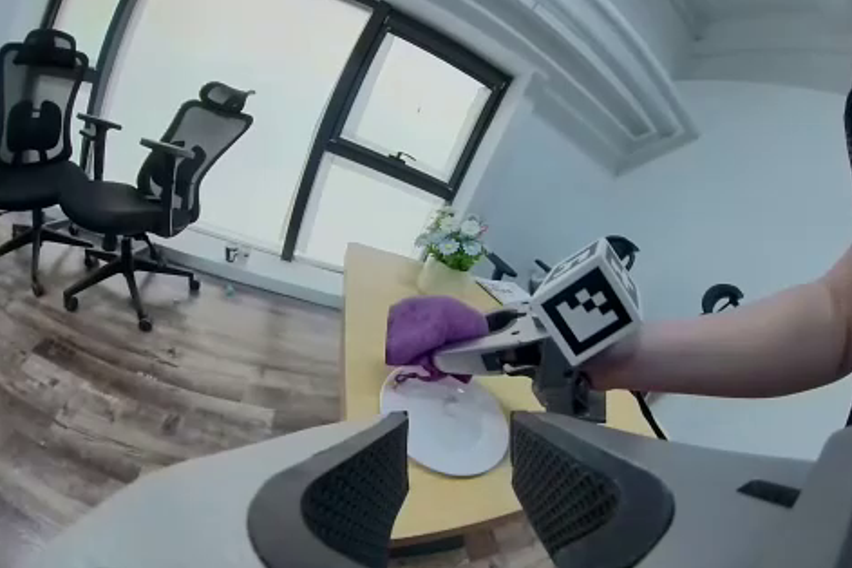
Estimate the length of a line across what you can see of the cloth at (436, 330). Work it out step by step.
Physical size ≈ 8.5 cm
Opposite edges: (436, 295), (436, 377)
Apparent size = 377 - 295 = 82 px
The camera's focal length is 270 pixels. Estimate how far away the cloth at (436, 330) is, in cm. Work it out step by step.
Distance from the camera = focal length × physical size / apparent size = 270 × 8.5 / 82 = 28.0 cm
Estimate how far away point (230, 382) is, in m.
0.847
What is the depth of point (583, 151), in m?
1.746
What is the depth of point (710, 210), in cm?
126.6
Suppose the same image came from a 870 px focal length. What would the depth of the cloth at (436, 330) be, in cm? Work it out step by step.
Distance from the camera = focal length × physical size / apparent size = 870 × 8.5 / 82 = 90.2 cm
